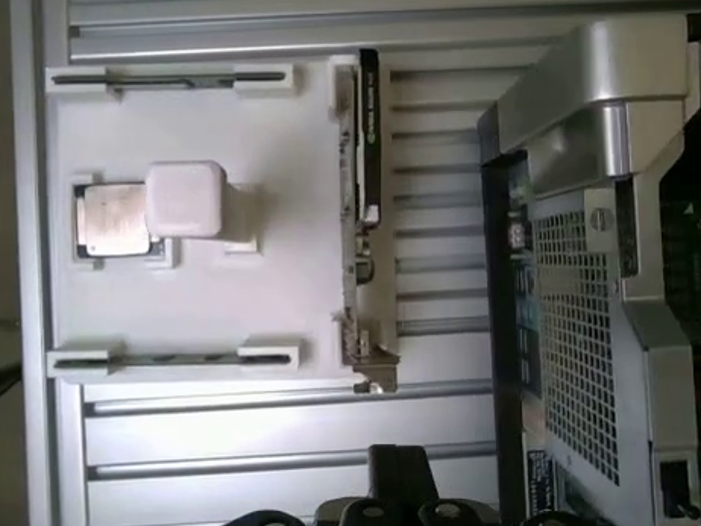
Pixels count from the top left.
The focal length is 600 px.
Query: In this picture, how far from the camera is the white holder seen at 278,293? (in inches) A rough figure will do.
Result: ~14in
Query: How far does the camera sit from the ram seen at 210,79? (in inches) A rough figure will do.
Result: ~14in
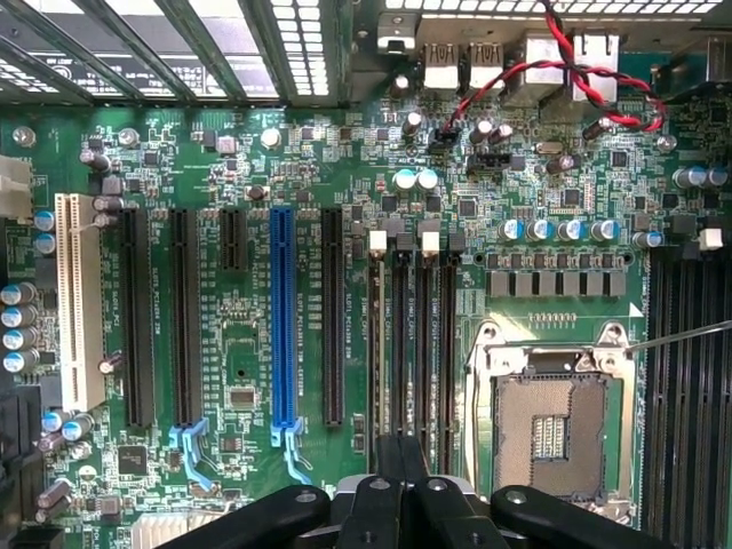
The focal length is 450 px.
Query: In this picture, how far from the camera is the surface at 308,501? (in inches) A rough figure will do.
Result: ~4in
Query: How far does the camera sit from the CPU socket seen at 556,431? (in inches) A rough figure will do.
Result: ~8in
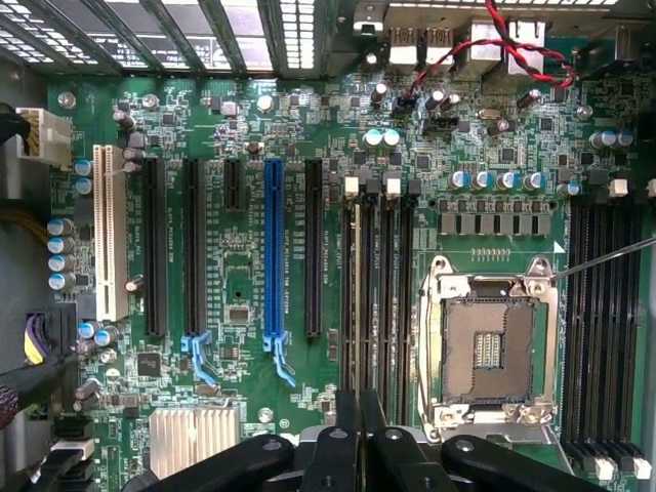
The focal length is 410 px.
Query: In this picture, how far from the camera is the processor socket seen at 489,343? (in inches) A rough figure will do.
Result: ~9in
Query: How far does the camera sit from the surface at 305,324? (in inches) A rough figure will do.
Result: ~8in
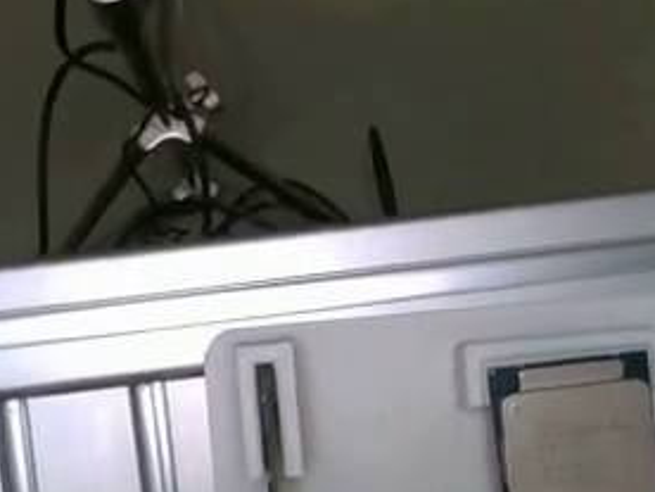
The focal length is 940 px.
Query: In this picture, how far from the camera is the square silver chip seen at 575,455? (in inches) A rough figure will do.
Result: ~10in
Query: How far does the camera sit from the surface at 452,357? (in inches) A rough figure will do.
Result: ~10in
